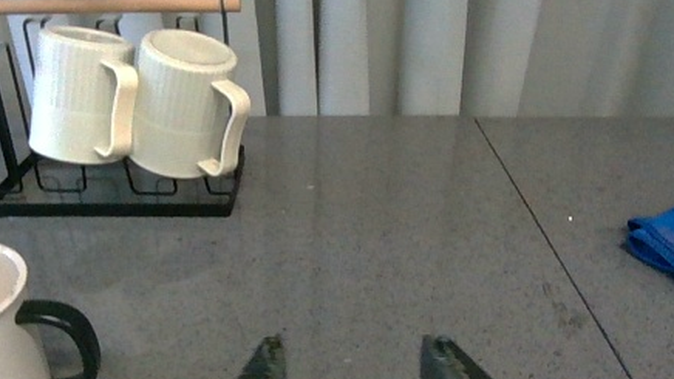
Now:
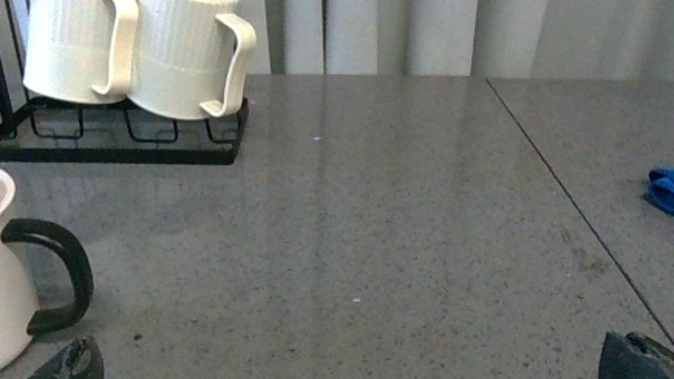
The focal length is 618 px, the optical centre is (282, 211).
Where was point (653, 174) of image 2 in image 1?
[630, 223]
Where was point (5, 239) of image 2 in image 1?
[19, 320]
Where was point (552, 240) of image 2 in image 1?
[534, 294]
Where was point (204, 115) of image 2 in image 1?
[202, 173]
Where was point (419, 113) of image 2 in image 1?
[409, 157]
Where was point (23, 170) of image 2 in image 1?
[30, 225]
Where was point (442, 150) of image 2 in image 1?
[431, 198]
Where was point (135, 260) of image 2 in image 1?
[138, 321]
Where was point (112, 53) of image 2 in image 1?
[113, 118]
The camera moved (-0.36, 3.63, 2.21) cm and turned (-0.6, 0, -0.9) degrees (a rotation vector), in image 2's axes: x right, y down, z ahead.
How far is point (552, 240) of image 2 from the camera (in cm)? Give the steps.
Match in image 1: (534, 294)
Lens distortion: small
With the camera's turn undone = (534, 294) rotated by (0.6, 0, 0.9) degrees = (532, 291)
Disparity in y = 291 - 240 = 51 px
Pixels from centre = 291 - 211 = 80 px
Depth = (focal length × move down - pixels from centre × move ahead) / disparity = (618 × 3.63 - 80 × 2.21) / 51 = (2243.34 - 176.8) / 51 = 2066.54 / 51 = 40.5 cm
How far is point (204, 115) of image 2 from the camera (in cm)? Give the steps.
Match in image 1: (202, 173)
Lens distortion: small
With the camera's turn undone = (202, 173) rotated by (0.6, 0, 0.9) degrees = (203, 165)
Disparity in y = 165 - 115 = 50 px
Pixels from centre = 165 - 211 = -46 px
Depth = (focal length × move down - pixels from centre × move ahead) / disparity = (618 × 3.63 - (-46) × 2.21) / 50 = (2243.34 - (-101.66)) / 50 = 2345 / 50 = 46.9 cm
